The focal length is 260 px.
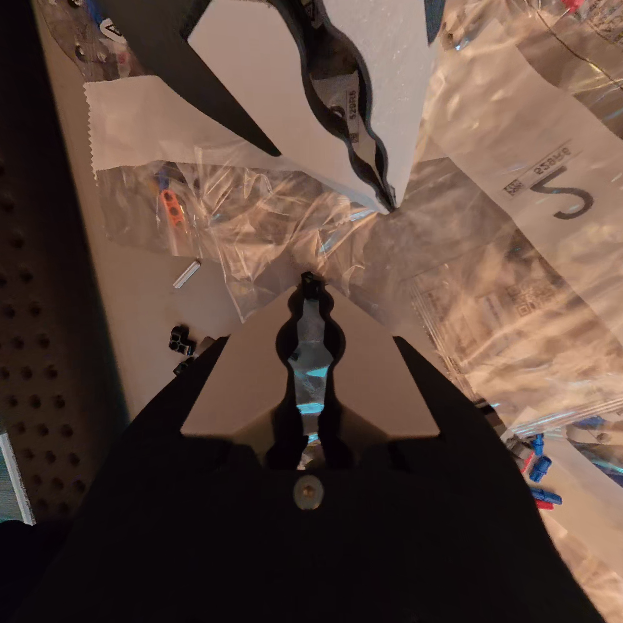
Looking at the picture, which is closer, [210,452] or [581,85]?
[210,452]

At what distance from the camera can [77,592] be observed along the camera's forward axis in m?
0.04

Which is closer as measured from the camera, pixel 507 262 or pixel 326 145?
pixel 326 145

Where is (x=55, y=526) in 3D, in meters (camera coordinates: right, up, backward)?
(-0.198, -0.166, -0.202)

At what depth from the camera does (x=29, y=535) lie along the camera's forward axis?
8.22 inches

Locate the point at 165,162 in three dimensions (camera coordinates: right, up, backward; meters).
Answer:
(-0.085, 0.088, -0.153)

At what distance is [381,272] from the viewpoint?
5.74 inches

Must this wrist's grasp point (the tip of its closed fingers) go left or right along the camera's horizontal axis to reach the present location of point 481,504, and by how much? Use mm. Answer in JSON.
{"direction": "right", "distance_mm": 33}

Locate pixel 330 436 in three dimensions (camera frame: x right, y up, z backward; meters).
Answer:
(0.012, -0.078, -0.164)

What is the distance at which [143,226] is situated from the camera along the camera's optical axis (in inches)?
6.67

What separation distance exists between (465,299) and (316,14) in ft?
0.52

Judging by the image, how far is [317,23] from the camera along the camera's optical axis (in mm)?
126

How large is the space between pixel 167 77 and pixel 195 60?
10 millimetres

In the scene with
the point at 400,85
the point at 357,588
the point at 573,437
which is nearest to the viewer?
the point at 357,588

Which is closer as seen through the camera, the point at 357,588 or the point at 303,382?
the point at 357,588

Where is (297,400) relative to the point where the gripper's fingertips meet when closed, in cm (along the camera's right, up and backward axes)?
(-0.9, -7.3, -1.7)

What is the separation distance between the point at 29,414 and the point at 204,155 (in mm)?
219

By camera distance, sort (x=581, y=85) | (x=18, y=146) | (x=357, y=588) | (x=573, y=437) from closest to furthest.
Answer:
(x=357, y=588)
(x=581, y=85)
(x=573, y=437)
(x=18, y=146)

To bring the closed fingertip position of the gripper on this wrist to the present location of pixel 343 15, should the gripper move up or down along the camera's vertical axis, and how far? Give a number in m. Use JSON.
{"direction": "up", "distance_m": 0.066}

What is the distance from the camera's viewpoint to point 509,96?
0.377 feet

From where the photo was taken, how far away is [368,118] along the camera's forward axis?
0.308 feet

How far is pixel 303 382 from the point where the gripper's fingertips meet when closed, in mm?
62

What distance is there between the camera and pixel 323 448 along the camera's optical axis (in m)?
0.17

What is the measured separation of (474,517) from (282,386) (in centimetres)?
5.0

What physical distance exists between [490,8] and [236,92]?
122 mm

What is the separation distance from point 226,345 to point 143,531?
5.3 cm

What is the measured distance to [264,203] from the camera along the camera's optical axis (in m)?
0.15
